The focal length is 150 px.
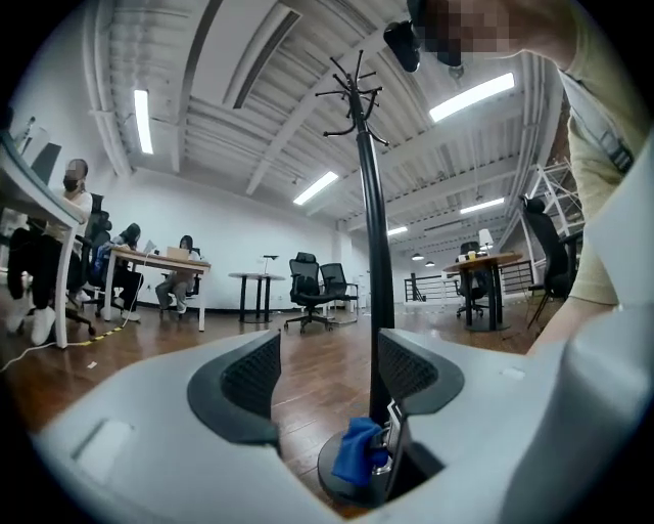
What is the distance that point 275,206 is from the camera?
3624 millimetres

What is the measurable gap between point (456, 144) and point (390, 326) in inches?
136.00

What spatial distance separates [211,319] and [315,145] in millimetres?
3262

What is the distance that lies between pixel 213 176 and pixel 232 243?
5.105 feet

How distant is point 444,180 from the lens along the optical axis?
2845 millimetres

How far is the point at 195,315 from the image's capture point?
195.7 centimetres

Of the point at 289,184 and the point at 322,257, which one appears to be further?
the point at 322,257

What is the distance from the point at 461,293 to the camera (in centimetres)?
203.5

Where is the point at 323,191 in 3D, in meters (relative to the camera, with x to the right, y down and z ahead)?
(-0.152, -1.639, 3.601)

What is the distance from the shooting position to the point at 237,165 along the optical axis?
102.07 inches

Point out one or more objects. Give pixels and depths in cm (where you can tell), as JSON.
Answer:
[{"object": "cloth", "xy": [360, 450]}, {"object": "whole rack", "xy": [370, 204], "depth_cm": 35.1}]

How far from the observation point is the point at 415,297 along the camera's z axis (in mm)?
5056

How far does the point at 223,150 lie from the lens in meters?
2.18

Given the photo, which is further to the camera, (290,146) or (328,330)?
(290,146)

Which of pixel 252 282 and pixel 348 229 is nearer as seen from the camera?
pixel 252 282

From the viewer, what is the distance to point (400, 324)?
2.02 meters

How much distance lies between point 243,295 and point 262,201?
2.30 metres

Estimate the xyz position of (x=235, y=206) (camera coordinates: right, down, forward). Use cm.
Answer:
(-205.1, -114.6, 296.7)
